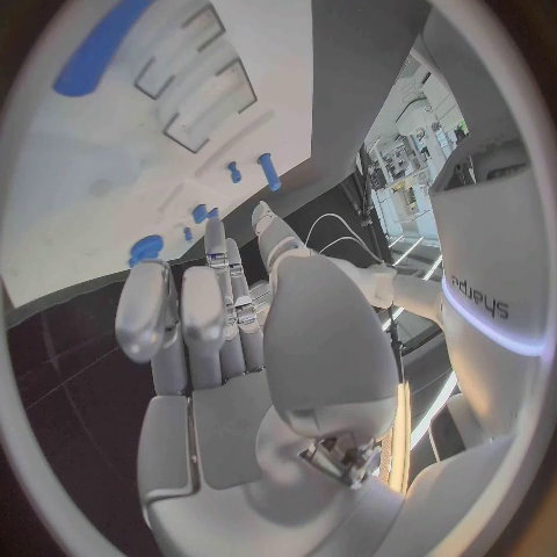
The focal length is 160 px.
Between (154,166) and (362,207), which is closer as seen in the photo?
(154,166)

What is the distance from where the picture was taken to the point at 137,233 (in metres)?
0.18

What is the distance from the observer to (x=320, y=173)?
1.335 feet

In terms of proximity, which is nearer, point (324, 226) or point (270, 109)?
point (270, 109)

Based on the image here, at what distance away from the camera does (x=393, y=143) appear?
2.34 metres

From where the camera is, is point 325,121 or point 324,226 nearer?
point 325,121

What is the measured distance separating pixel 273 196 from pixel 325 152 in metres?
0.16

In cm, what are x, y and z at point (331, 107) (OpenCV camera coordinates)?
(8.2, -19.3, 16.3)

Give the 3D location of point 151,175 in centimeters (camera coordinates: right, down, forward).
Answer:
(-12.5, -8.4, 12.0)

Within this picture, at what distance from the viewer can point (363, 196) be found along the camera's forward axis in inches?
25.39

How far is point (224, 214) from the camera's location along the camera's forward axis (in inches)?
12.47

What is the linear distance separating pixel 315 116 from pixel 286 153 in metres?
0.07

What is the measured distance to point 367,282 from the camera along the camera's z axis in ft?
1.48

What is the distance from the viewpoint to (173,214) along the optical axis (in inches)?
8.05

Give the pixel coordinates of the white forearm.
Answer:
(487, 280)

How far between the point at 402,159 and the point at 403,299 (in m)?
3.82

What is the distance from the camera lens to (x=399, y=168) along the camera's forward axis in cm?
253.1

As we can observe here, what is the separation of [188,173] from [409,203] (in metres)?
4.01
